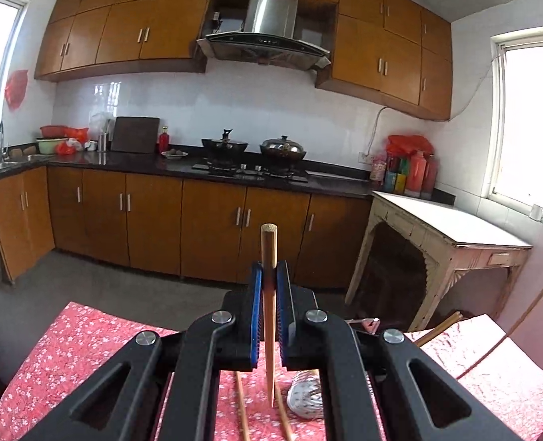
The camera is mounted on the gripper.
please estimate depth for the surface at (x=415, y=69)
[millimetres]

~1344 millimetres

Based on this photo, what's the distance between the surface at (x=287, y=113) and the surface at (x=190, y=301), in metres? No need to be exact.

~1.49 metres

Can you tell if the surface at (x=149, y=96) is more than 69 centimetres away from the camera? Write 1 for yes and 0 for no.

1

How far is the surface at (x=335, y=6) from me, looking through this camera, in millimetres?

~1191 millimetres

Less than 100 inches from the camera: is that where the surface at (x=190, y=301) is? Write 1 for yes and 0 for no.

1

